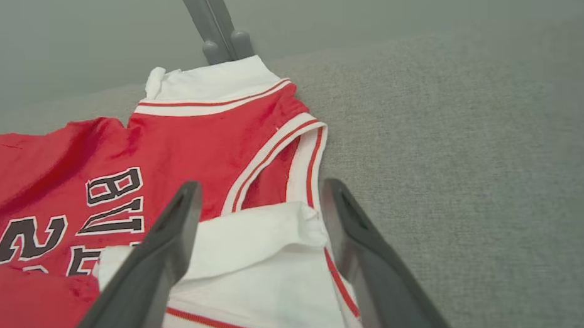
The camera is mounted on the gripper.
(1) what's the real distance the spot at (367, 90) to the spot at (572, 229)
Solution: 15.5 centimetres
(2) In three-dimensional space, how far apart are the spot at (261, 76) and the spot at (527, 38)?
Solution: 22.5 centimetres
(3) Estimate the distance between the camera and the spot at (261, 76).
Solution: 30.4 centimetres
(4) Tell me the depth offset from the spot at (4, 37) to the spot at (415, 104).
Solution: -37.3 centimetres
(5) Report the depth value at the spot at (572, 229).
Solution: 17.5 centimetres
